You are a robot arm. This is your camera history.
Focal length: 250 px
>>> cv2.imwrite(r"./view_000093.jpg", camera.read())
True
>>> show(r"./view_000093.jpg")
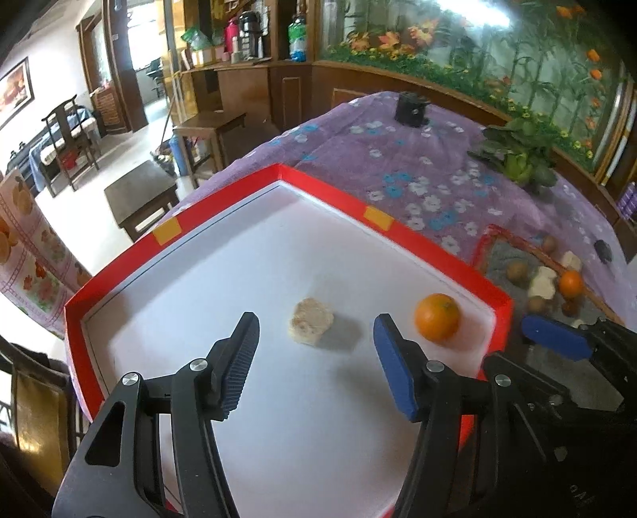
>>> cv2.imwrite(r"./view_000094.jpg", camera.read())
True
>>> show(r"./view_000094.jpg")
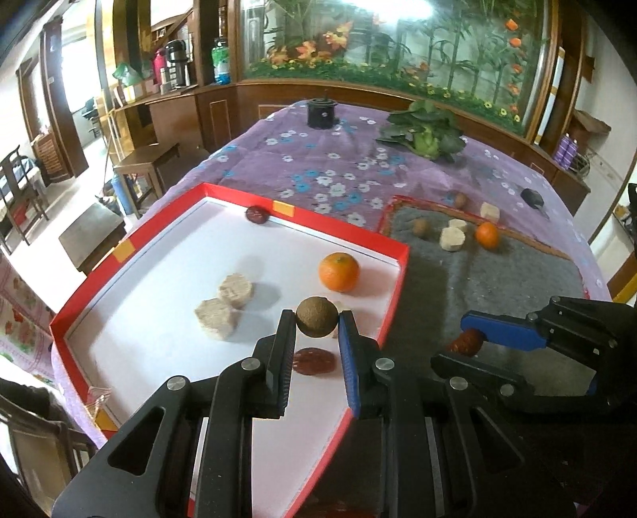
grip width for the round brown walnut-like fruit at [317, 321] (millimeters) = 22
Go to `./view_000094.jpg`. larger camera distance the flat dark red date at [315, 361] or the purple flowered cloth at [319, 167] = purple flowered cloth
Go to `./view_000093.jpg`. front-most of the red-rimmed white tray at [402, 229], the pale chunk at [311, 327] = pale chunk
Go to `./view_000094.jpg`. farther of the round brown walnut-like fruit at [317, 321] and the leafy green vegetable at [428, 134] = leafy green vegetable
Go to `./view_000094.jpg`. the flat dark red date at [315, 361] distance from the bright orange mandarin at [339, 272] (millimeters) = 73
